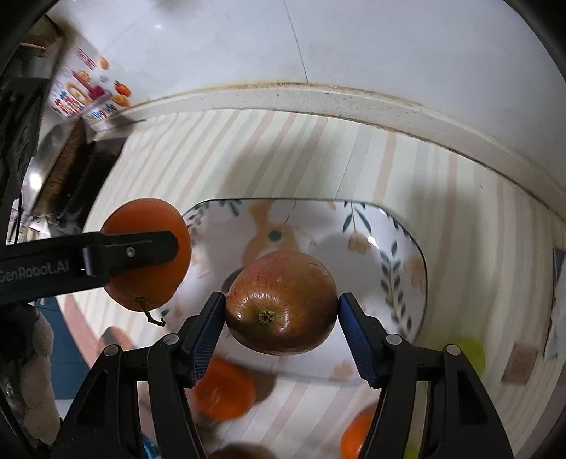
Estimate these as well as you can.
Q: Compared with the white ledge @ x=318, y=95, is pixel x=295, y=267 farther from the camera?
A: no
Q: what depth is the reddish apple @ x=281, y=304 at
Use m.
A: 0.093 m, roughly.
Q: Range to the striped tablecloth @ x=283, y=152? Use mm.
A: It's roughly 256 mm from the lens.
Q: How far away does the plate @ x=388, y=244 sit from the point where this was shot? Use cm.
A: I'd say 17.7 cm.
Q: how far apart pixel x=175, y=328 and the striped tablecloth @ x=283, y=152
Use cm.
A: roughly 23.9 cm
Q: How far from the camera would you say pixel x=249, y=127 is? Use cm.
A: Its depth is about 28.6 cm.
